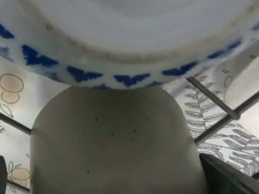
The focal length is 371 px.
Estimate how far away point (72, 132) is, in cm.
11.5
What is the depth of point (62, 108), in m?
0.125
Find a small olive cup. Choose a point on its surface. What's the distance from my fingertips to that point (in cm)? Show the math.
Where the fingertips would meet: at (100, 159), depth ≈ 14.9 cm
Small olive cup: at (117, 187), depth ≈ 10.1 cm
Ahead = object depth − fingertip depth = 10.1 − 14.9 = -4.8 cm
Right of the fingertips ≈ 0.5 cm
Down from the fingertips ≈ 0.2 cm
Total distance = √(ahead² + right² + down²) = √((-4.8)² + 0.5² + 0.2²) = 4.8 cm
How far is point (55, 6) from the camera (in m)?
0.068
